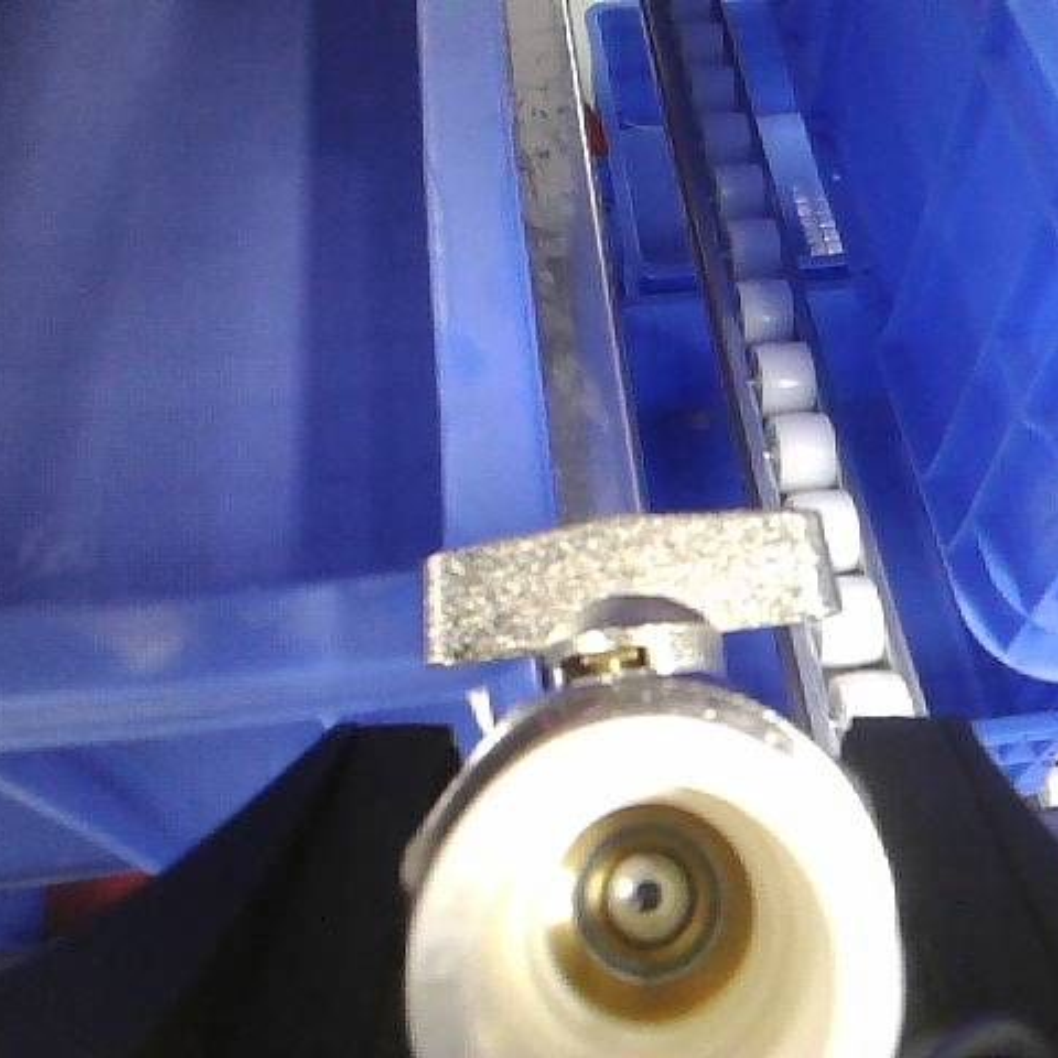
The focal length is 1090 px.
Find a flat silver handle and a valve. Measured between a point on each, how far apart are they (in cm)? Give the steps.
Flat silver handle: pixel (616, 591), depth ≈ 11.5 cm
Valve: pixel (653, 847), depth ≈ 9.0 cm
Offset in the image plane ≈ 1.9 cm
Depth offset = 11.5 − 9.0 = 2.5 cm
Total distance = √(offset in the image plane² + depth offset²) = √(1.9² + 2.5²) = 3.1 cm
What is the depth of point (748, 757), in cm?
8.6
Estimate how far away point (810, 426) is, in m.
0.394
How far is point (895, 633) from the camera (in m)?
0.371
